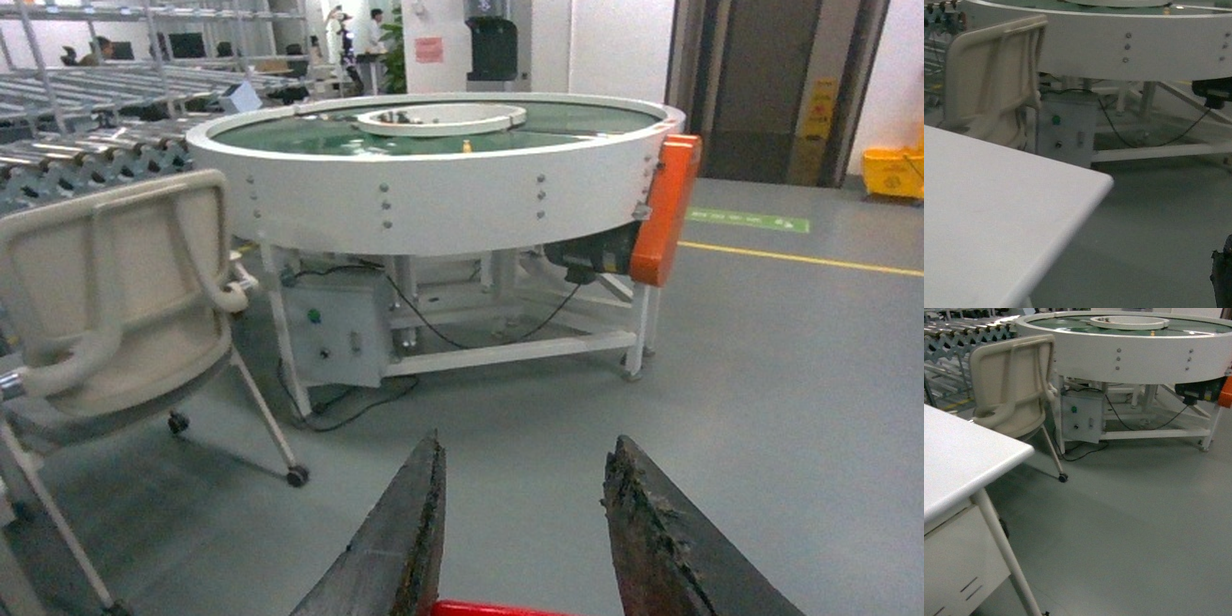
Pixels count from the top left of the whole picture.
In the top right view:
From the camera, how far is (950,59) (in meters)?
0.896

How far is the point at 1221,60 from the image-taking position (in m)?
1.599

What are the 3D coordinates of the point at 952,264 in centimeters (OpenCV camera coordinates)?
(-13.4, 11.8, 38.7)

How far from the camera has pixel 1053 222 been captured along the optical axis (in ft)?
1.516

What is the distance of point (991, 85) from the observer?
3.440ft

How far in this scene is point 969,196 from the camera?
50.1 centimetres

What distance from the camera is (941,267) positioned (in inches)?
15.01

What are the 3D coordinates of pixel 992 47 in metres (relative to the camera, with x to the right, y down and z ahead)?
(-0.227, -0.283, 0.998)

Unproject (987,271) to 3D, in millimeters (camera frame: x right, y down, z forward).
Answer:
(-95, 123, 384)

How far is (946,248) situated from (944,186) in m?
0.132

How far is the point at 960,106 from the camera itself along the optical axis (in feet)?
3.292

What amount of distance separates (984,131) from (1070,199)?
648 mm

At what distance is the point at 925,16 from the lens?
2004 mm

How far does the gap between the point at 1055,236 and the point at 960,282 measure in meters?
0.123

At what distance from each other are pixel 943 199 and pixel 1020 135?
0.894 m

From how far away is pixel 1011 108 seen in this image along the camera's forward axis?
1171mm

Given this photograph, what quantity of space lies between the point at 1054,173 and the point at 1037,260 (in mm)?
179

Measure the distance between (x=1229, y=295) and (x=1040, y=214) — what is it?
382mm
